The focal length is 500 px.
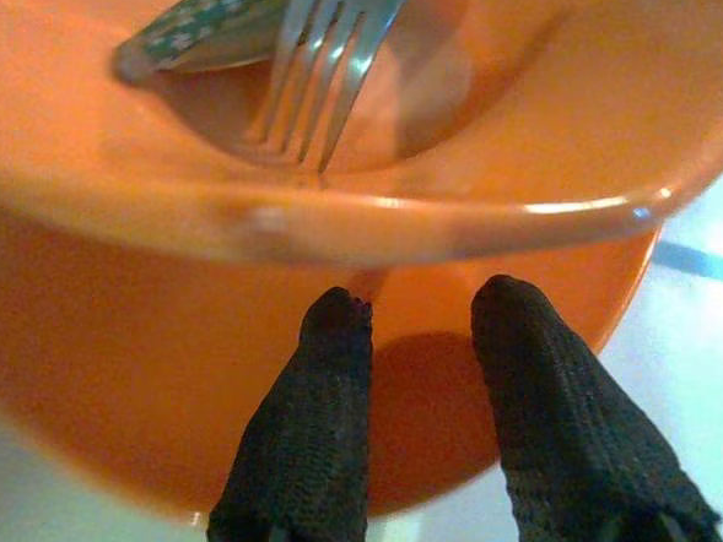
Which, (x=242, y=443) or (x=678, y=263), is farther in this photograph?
(x=678, y=263)

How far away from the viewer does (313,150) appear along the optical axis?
0.125 meters

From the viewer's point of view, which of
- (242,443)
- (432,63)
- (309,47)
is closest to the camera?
(242,443)

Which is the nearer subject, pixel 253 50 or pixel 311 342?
pixel 311 342

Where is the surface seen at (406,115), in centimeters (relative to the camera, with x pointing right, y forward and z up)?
(1.2, 13.3, 4.1)

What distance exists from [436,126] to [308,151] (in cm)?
3.4

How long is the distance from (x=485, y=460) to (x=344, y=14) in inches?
3.76

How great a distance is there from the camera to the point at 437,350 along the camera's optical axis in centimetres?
9.6

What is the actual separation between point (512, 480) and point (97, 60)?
0.121 meters

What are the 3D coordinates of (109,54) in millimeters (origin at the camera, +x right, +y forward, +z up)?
(-59, 117, 51)

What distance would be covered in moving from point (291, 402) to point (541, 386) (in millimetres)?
34

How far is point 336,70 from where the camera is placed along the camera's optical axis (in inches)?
4.47

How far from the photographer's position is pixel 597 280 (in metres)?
0.109

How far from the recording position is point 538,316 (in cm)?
7.7

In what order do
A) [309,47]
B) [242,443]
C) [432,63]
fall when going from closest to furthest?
[242,443] → [309,47] → [432,63]

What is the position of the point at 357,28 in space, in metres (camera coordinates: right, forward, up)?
(-0.001, 0.109, 0.054)

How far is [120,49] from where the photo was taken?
11.7 cm

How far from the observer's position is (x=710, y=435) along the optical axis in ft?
0.434

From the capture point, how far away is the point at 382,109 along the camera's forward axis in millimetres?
132

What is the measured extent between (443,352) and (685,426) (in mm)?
85

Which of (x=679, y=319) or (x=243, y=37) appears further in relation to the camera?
(x=679, y=319)

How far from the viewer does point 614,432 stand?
0.061m
